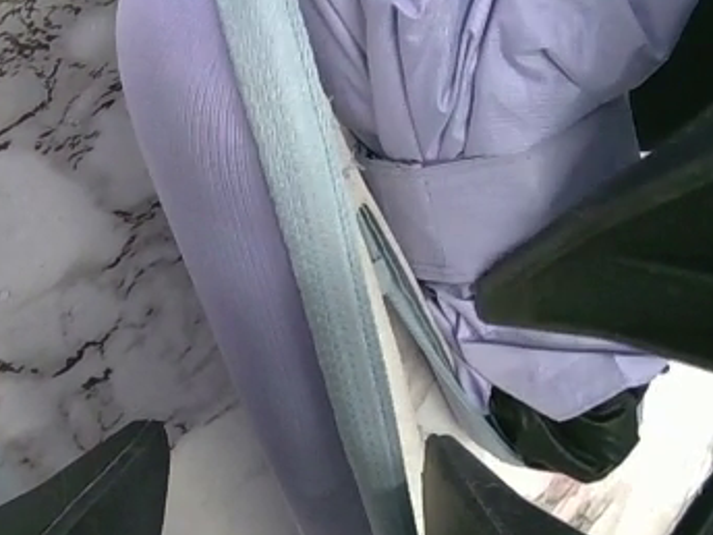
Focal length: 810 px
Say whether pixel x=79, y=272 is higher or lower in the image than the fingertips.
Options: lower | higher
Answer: higher
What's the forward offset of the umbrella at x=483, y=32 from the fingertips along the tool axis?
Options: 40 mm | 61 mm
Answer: 61 mm
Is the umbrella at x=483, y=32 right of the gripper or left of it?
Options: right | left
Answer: right
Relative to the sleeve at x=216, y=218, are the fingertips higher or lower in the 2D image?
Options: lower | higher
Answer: lower
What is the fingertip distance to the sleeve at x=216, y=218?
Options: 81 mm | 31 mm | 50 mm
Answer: 50 mm
